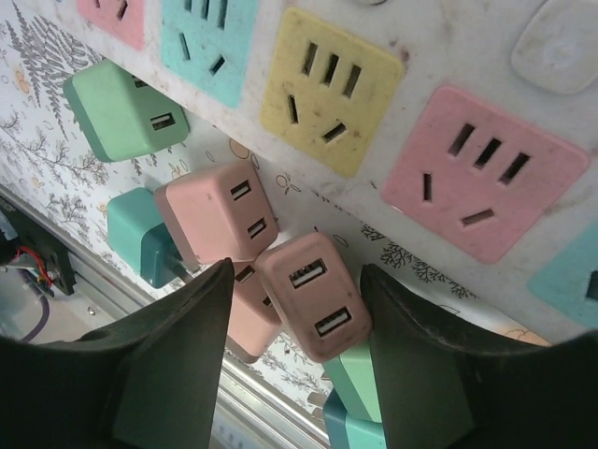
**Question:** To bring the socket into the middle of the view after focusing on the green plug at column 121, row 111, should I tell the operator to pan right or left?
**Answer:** right

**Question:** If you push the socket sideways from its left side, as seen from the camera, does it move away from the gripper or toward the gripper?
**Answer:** away from the gripper

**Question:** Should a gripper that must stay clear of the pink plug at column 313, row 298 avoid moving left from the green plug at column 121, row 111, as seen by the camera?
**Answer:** no

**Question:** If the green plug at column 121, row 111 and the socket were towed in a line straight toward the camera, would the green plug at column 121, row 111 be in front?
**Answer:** no

